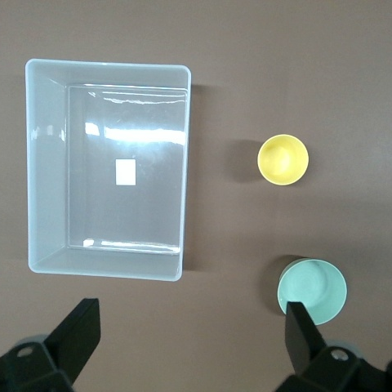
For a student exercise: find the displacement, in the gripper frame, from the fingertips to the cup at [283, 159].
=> The cup at [283, 159] is 5.2 inches to the right, 3.8 inches up and 15.6 inches forward.
